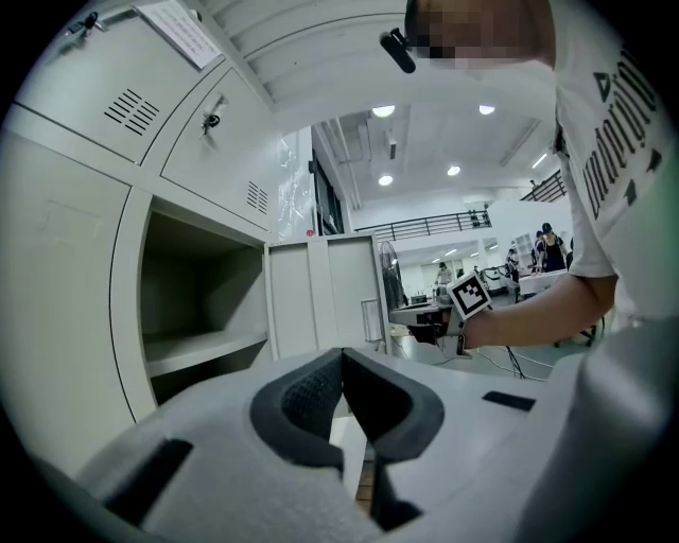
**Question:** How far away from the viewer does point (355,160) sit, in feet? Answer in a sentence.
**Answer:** The distance between the lens and point (355,160) is 14.0ft.

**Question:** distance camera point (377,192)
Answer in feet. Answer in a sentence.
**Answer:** The estimated depth of point (377,192) from the camera is 19.1ft.

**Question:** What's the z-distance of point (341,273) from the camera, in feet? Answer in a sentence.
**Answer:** From the lens, point (341,273) is about 1.1ft away.

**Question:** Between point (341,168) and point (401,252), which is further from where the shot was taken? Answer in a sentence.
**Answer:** Of the pair point (401,252) and point (341,168), the one farther out is point (401,252).

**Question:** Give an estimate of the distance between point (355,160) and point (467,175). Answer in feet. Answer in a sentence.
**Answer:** Point (467,175) lies at a distance from point (355,160) of about 14.2ft.

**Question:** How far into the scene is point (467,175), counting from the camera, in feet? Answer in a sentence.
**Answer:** In camera coordinates, point (467,175) has a depth of 15.0ft.

